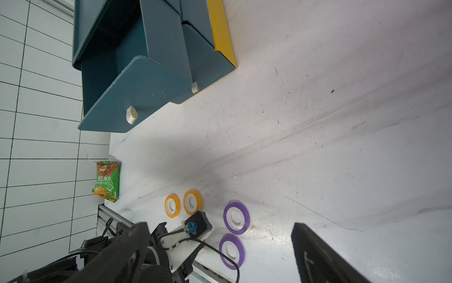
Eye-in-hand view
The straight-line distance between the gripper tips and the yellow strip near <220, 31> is 12.8 inches.
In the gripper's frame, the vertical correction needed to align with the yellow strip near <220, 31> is 5.1 inches up.
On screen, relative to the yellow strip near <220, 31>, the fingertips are lower.
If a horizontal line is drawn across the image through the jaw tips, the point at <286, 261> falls below it.
